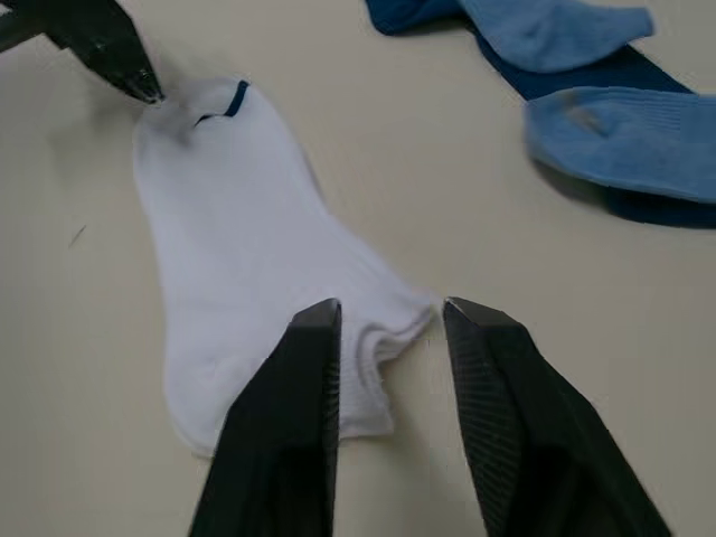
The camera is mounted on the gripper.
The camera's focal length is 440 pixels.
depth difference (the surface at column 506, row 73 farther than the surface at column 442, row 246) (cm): 6.9
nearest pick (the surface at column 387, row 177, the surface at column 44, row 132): surface at column 387, row 177
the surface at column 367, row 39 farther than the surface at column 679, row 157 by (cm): 10.6
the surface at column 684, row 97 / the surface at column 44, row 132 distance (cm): 35.7
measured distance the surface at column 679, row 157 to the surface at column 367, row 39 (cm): 19.9
